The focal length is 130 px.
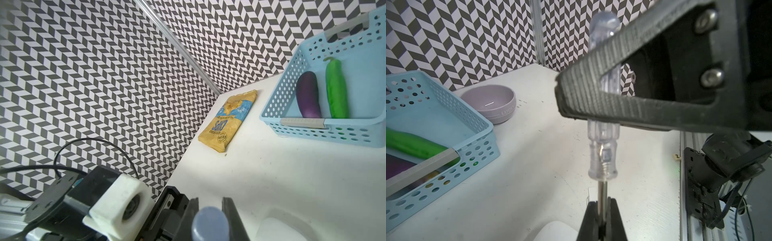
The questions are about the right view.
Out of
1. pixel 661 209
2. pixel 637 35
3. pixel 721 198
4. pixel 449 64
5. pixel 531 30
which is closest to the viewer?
pixel 637 35

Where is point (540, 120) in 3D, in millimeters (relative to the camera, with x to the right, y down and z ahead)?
(-140, -20, 394)

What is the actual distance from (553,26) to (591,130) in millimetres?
727

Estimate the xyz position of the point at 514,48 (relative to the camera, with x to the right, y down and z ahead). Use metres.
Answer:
(-0.326, -0.323, 0.585)

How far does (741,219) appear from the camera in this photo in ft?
0.945

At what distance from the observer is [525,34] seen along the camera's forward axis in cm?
60.7

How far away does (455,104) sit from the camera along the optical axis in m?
0.319

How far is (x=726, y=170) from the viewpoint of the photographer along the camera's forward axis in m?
0.245

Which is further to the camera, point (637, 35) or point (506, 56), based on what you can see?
point (506, 56)

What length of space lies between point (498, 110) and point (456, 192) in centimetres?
17.6

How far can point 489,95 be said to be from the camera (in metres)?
0.394

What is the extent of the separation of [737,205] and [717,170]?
108mm

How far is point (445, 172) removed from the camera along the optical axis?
22.6 cm

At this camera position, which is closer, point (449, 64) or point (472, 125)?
point (472, 125)

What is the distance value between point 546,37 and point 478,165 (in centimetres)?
63.7

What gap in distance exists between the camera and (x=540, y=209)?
0.245m

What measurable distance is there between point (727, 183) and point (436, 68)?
828 mm

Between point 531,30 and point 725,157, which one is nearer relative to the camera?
point 725,157

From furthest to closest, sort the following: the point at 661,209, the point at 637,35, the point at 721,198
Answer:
1. the point at 721,198
2. the point at 661,209
3. the point at 637,35

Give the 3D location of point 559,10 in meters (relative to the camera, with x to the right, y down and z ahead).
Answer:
(-0.127, -0.470, 0.574)

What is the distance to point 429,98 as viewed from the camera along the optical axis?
0.364m

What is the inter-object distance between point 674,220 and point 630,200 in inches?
3.51

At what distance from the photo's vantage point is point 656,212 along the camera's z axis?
274mm
